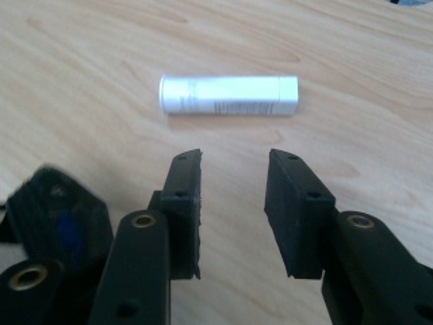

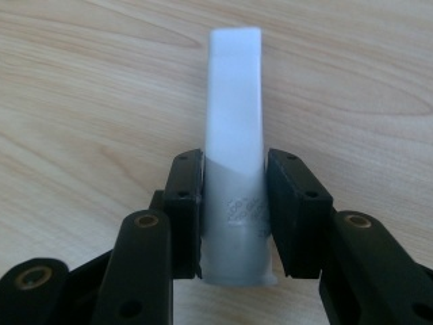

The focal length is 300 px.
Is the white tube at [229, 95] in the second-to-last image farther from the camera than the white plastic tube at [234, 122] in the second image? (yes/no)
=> Yes
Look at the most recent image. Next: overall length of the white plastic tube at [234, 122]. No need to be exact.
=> About 0.09 m
